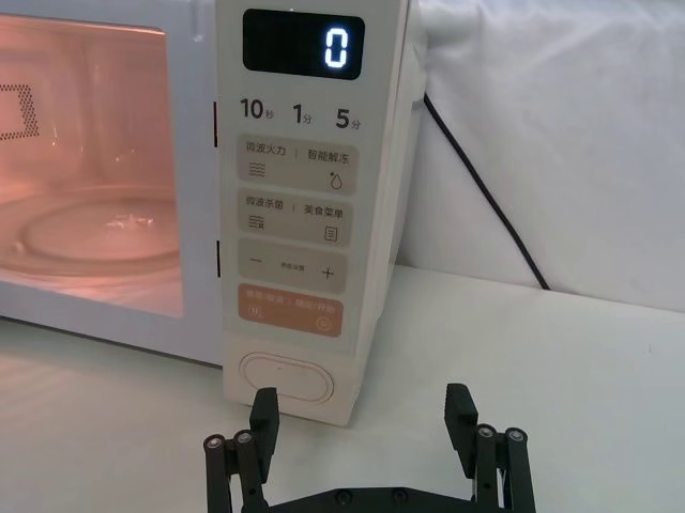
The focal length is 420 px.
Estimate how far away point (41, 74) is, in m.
0.48
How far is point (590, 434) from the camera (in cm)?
28.0
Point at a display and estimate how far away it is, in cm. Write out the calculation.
Pixel: (303, 44)
Edge pixels: (243, 39), (363, 49)
Span in the image = √((363 − 243)² + (49 − 39)²) = 120 px
True span ≈ 5.1 cm
Depth = focal length × true span / span in the image = 420 × 5.1 / 120 = 17.9 cm
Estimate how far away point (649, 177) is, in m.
0.41
